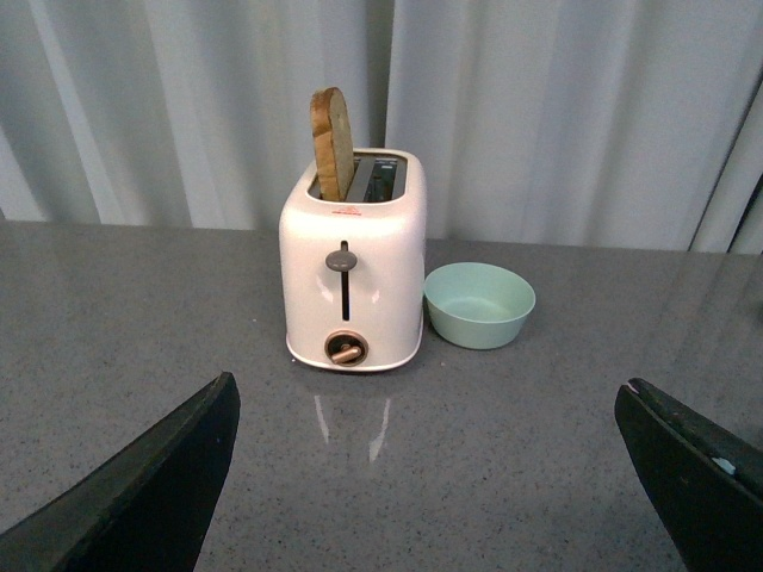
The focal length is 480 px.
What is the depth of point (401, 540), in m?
0.32
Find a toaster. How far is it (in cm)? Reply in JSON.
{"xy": [351, 253], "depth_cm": 36.9}
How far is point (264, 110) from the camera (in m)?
0.66
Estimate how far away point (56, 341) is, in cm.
50.4
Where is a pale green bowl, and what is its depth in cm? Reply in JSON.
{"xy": [481, 304], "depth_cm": 56.9}
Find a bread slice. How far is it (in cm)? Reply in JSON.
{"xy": [332, 137], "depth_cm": 42.0}
